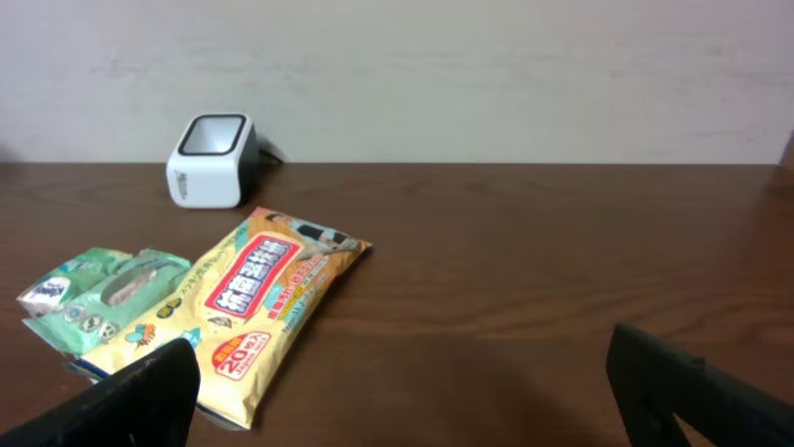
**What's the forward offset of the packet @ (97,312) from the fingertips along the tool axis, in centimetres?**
Close to 17.1 centimetres.

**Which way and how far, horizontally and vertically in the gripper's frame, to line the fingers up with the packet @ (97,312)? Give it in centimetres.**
The in-plane displacement from the gripper axis to the packet @ (97,312) amounts to 22.4 centimetres to the left and 11.5 centimetres down.

